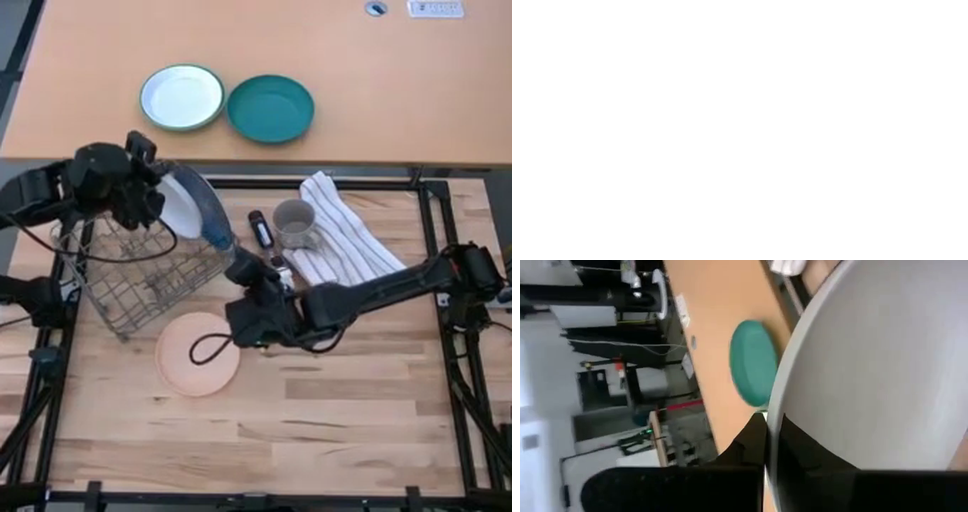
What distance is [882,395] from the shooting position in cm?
13.8

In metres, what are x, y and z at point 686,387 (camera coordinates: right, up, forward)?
(-0.908, 0.006, 3.451)

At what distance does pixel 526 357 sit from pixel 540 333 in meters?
0.481

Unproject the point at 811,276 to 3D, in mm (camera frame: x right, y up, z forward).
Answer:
(132, 226, 456)

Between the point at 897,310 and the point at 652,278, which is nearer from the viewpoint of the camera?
the point at 897,310

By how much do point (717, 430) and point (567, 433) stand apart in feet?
10.396

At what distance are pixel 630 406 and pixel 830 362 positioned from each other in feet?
10.475

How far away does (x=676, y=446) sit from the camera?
309.8 cm

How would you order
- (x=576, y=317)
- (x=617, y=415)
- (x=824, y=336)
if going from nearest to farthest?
(x=824, y=336) → (x=617, y=415) → (x=576, y=317)

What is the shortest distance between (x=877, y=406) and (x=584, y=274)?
4194mm

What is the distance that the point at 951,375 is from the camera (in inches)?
5.64

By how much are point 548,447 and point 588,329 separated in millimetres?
2029

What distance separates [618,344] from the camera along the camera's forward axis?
3.485 meters

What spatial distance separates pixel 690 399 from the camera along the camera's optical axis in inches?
124.96

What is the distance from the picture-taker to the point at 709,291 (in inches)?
35.30

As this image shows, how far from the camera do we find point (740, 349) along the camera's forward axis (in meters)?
0.737

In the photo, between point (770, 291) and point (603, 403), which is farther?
point (603, 403)

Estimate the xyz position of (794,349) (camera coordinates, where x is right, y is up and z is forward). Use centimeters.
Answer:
(1.9, 1.5, 8.8)

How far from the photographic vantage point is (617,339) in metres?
3.684

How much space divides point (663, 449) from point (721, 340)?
7.097ft

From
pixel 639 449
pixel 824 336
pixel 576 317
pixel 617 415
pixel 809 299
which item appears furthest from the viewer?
pixel 576 317

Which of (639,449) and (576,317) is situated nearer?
(639,449)

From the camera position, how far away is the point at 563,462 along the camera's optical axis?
9.184 ft
